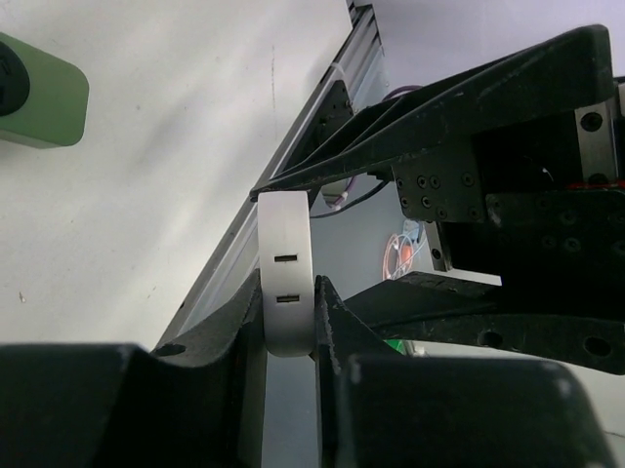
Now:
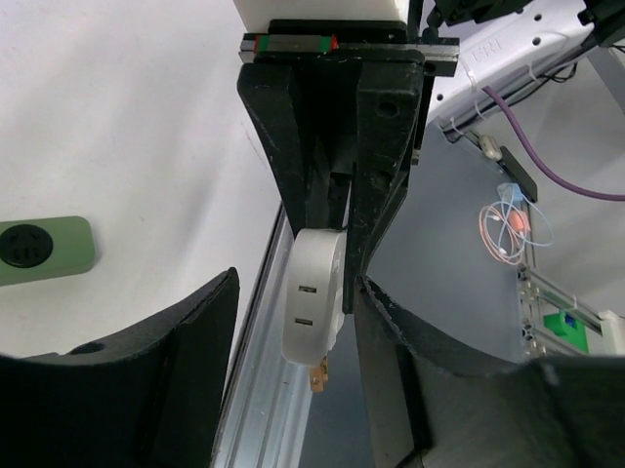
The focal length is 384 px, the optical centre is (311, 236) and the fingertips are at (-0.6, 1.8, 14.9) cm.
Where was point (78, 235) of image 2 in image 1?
[70, 98]
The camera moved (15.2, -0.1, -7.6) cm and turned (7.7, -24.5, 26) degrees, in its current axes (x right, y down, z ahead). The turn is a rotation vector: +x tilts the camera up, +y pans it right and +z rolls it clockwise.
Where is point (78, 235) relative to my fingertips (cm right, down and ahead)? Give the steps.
In image 1: (70, 98)
Lens distortion: small
With the camera's turn undone = (70, 98) rotated by (-7.7, 24.5, -26) degrees = (240, 234)
Disparity in x = 240 - 78 = 162 px
Pixels from centre = 240 - 311 = -71 px
Depth = (focal length * move right - pixels from centre * move ahead) / disparity = (384 * 15.2 - (-71) * (-7.6)) / 162 = (5836.8 - 539.6) / 162 = 5297.2 / 162 = 32.7 cm
Right of the camera ~ -20.1 cm
Down from the camera ~ -0.1 cm
From the fingertips = (right, down, depth) - fingertips = (-20.1, -0.1, 32.7) - (-0.6, 1.8, 14.9) = (-19.5, -1.9, 17.8) cm
Is that point where the fingertips would close? no
